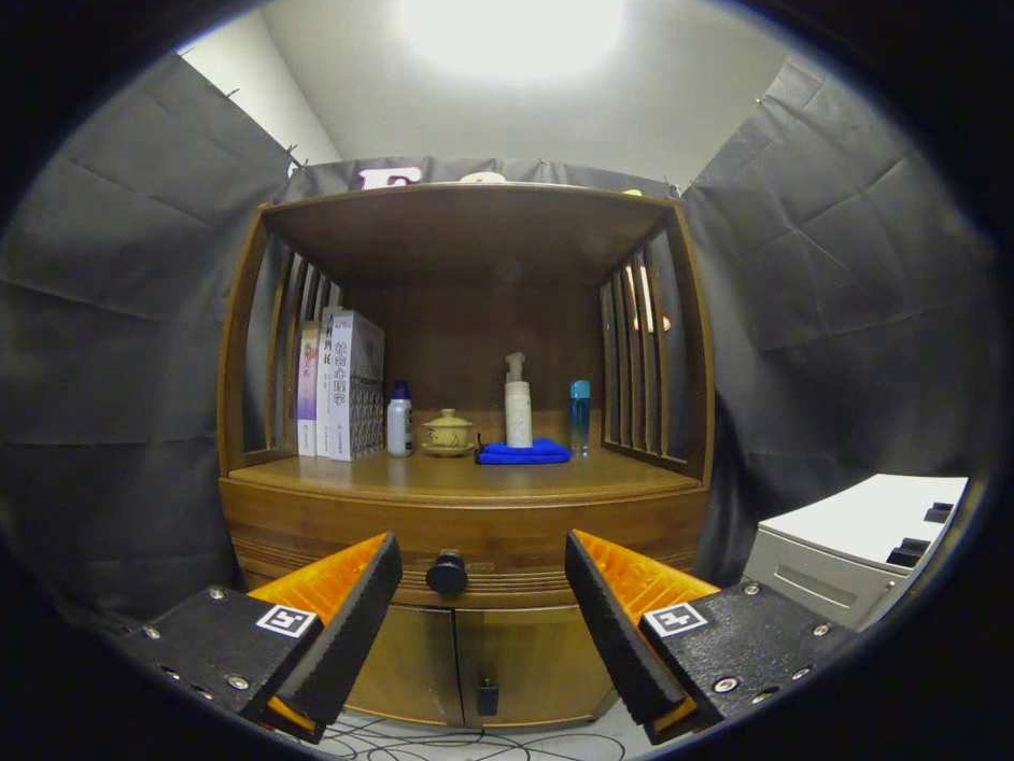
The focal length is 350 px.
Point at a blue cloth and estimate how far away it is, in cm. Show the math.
Location: (541, 452)
Endpoints: (478, 453), (567, 450)
Size in the image = √((567 - 478)² + (453 - 450)²) = 89 px
True size ≈ 13.1 cm
Distance = focal length · true size / size in the image = 350 · 13.1 / 89 = 51.5 cm
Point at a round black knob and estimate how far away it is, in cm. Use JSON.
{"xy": [446, 576], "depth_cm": 26.8}
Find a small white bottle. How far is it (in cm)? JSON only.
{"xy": [398, 412], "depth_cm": 54.0}
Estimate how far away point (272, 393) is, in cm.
43.3
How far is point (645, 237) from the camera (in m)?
0.44
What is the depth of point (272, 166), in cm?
96.8
